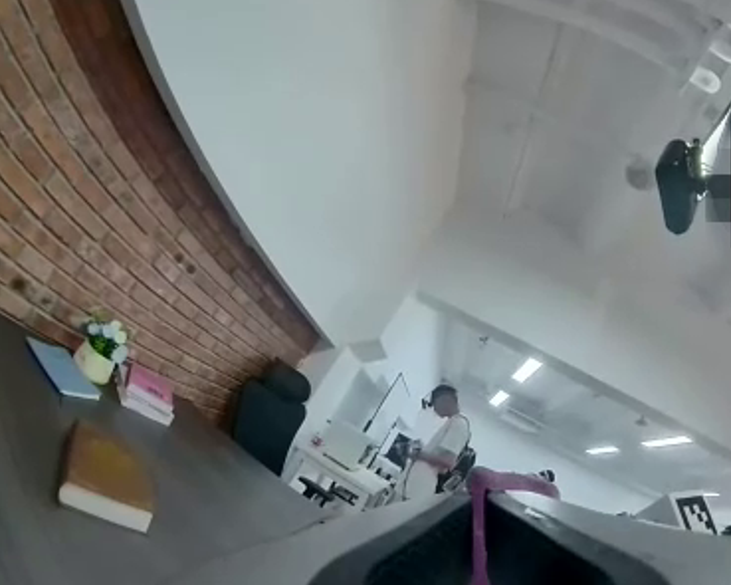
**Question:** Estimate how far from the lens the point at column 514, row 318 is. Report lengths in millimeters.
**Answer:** About 1983 mm from the camera.

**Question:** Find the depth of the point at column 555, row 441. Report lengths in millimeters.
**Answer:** Maybe 4289 mm.

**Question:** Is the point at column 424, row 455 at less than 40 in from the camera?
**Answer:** no

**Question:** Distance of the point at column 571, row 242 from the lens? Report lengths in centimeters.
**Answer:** Depth: 220 cm.

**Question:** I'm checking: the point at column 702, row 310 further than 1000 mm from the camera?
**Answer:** yes

